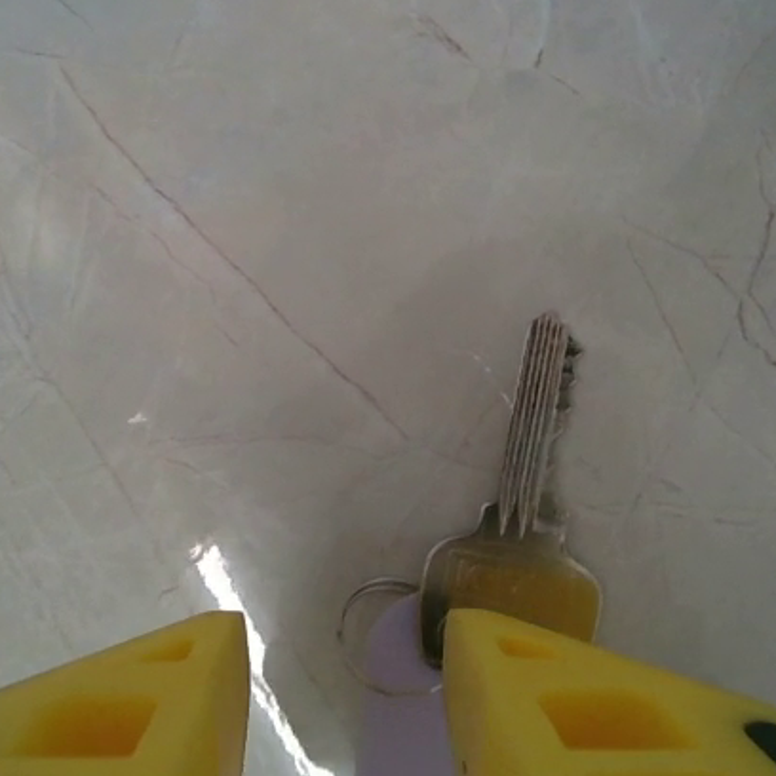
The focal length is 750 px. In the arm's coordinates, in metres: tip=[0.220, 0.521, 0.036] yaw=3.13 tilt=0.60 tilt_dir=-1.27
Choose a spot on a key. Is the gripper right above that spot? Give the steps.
Key: at (531, 482)
Spot straight below the gripper: (369, 616)
Offset right in the picture: about 0.024 m
Offset up in the picture: about 0.020 m
Picture right, in the arm's axes = (cos(yaw), sin(yaw)) = (cos(3.13), sin(3.13)) = (-1.000, 0.012)
Picture up, in the arm's axes = (-sin(yaw), cos(yaw)) = (-0.012, -1.000)
Move = offset right * picture right + offset up * picture up = 0.024 * (-1.000, 0.012) + 0.020 * (-0.012, -1.000) = (-0.024, -0.020) m
Goal = tip + move = (0.220, 0.521) + (-0.024, -0.020) = (0.196, 0.501) m
Distance to move = sqrt((-0.024)^2 + (-0.020)^2) = 0.031 m
Lined up (within 0.02 m)? 0.031 >= 0.02, so no
